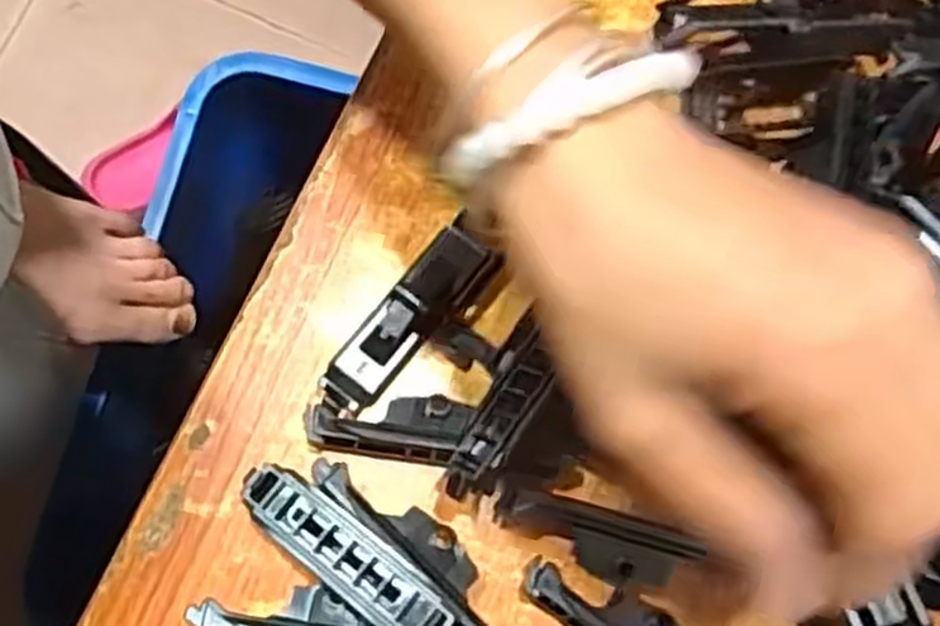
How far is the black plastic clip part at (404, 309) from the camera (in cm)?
30.8
